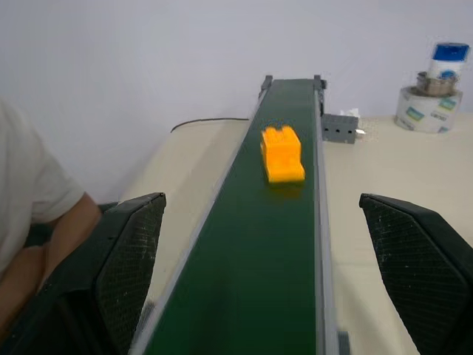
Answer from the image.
is the block over 43 mm wide
Write 1 for yes and 0 for no.
0
If you stretched a string from the pale sleeve straight to the block, how long would it be? Reply in plain English.
Straight line: 523 mm.
